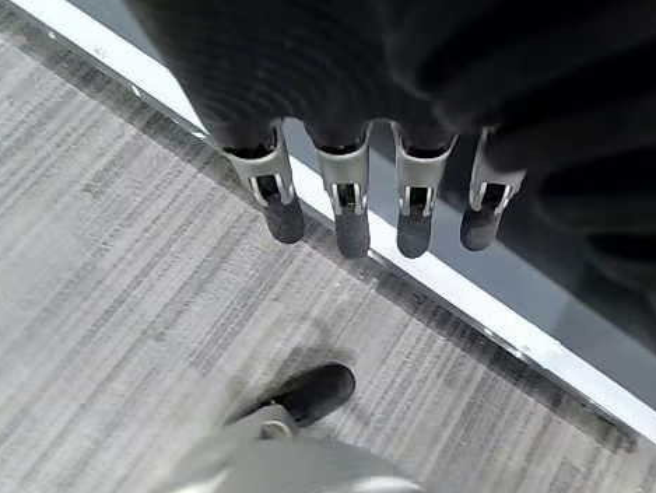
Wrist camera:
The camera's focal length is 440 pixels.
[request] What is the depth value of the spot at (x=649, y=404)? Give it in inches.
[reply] Maybe 16.5 inches.
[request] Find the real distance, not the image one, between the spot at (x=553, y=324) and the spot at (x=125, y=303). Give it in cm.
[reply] About 48.8 centimeters, straight-line.
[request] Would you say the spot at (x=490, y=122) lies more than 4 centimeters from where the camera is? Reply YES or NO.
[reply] YES
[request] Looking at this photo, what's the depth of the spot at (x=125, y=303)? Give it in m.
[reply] Its depth is about 0.546 meters.
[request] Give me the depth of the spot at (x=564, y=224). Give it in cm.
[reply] Its depth is about 7.3 centimeters.
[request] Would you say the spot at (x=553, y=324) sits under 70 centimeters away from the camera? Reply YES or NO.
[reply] YES
